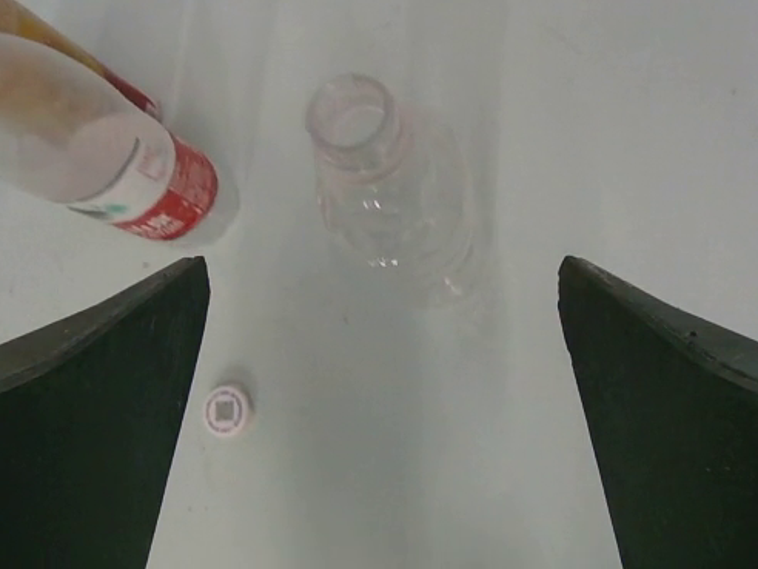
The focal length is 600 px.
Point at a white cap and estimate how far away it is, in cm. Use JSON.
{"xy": [227, 404], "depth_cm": 35.7}
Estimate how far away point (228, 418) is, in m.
0.353
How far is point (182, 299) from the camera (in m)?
0.134
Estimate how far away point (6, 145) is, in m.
0.237
